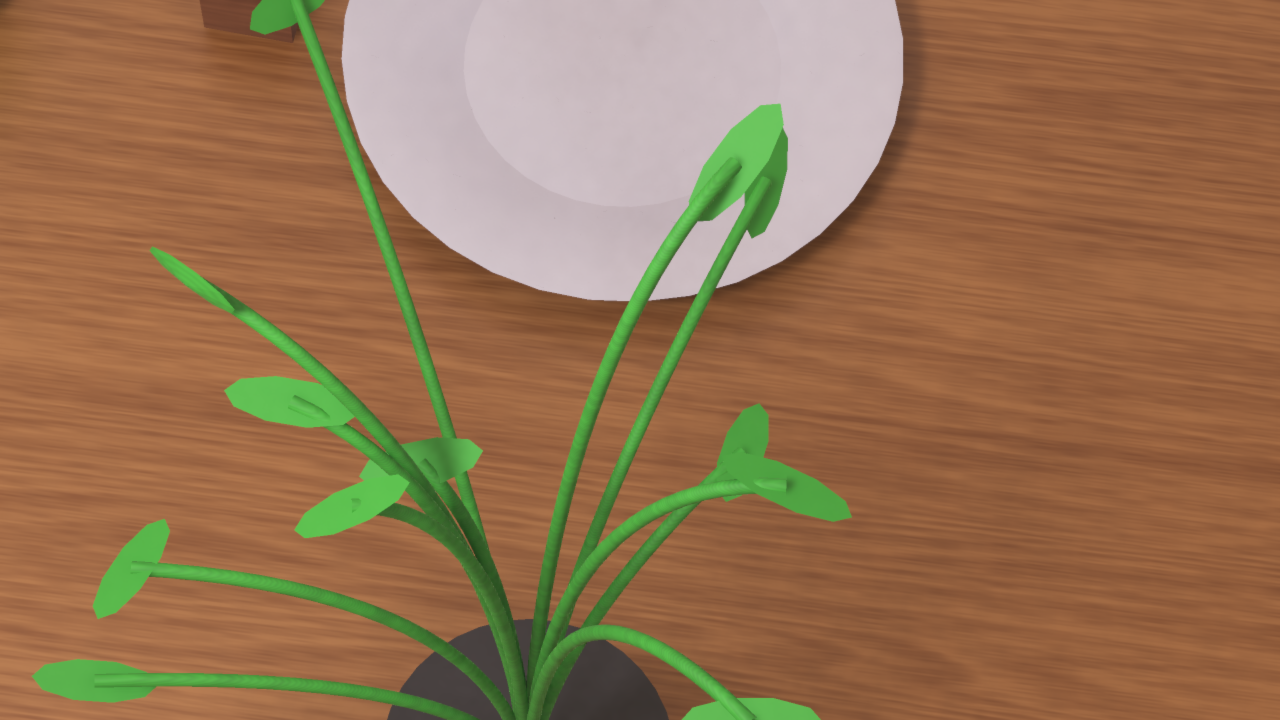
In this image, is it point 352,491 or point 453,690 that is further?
point 453,690

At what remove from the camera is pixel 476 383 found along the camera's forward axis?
45.74 inches

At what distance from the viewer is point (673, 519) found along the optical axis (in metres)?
0.950

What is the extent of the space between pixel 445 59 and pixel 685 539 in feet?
0.670

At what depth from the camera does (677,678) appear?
1118 millimetres

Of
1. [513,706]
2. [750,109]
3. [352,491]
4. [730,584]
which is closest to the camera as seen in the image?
[352,491]

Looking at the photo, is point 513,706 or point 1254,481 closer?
point 513,706

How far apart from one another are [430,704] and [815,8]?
362mm

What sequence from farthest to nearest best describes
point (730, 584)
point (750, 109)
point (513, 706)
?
point (750, 109)
point (730, 584)
point (513, 706)

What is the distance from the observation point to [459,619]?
3.690 ft

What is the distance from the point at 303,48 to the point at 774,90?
174 millimetres

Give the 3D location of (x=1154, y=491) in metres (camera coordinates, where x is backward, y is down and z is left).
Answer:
(-1.152, 0.046, -0.179)

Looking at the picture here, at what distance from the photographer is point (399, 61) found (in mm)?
1201

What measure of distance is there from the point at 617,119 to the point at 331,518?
402 mm

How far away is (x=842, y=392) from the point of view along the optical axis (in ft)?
3.821

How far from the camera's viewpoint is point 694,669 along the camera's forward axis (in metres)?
0.813

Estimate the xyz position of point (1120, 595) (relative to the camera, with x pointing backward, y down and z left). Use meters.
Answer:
(-1.136, 0.081, -0.165)

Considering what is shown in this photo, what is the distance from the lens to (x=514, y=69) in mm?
1211

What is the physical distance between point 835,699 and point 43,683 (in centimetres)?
29.7

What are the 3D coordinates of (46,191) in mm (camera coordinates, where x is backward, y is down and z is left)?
(-1188, -61, 213)

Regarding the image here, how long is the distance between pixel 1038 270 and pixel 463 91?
21.8 cm

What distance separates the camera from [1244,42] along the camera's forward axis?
122.9cm

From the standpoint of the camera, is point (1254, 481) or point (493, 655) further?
point (1254, 481)
